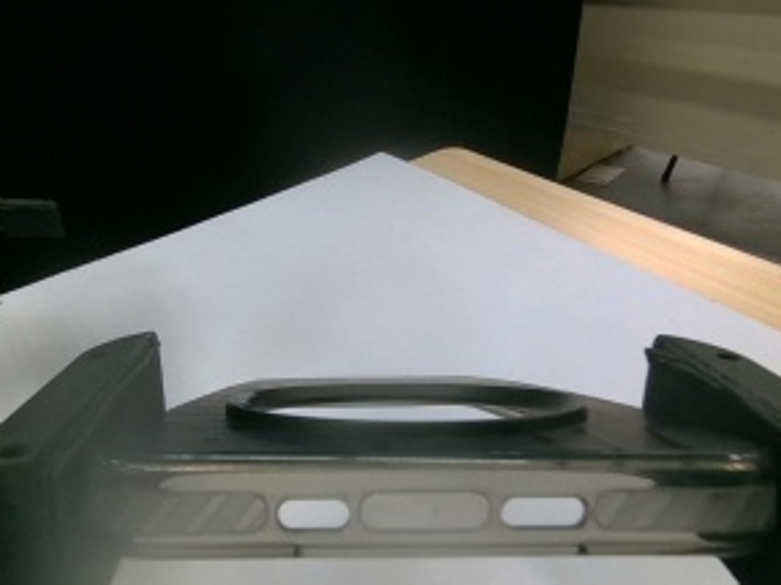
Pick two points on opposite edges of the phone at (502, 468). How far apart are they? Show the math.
Real size ≈ 7.9 cm
Opposite edges: (93, 468), (771, 468)
Size in the image = 771 - 93 = 678 px
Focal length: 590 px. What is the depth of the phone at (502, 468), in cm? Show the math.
Depth = focal length · real size / size in the image = 590 · 7.9 / 678 = 6.9 cm
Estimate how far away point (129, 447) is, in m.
0.073
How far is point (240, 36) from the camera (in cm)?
100.1
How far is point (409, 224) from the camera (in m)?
0.537
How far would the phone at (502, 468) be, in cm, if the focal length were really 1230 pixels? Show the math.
Depth = focal length · real size / size in the image = 1230 · 7.9 / 678 = 14.3 cm
